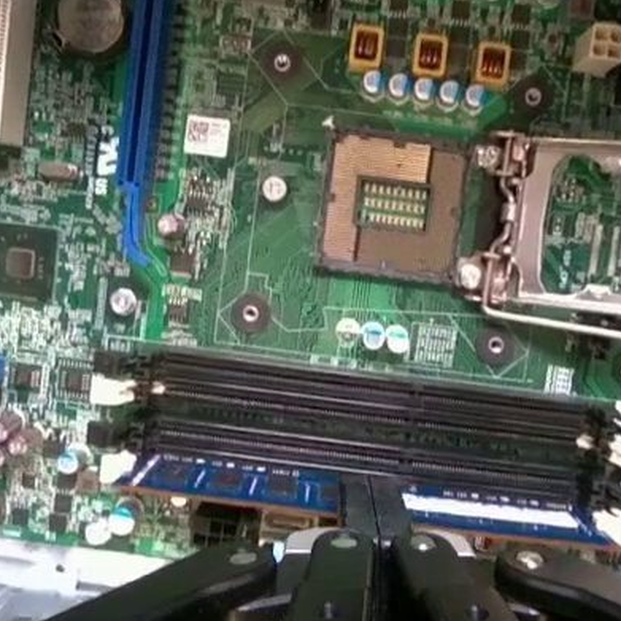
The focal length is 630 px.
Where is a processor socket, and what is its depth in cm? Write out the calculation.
Location: (397, 200)
Edge pixels: (384, 277), (399, 138)
Apparent span = sqrt((399 - 384)**2 + (277 - 138)**2) = 140 px
Physical span ~ 4.2 cm
Distance from the camera = focal length * physical span / apparent span = 630 * 4.2 / 140 = 18.9 cm
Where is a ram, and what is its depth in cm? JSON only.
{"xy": [243, 488], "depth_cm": 17.4}
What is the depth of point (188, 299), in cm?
19.1
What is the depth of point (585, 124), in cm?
18.6
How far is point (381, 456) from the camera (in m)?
0.188
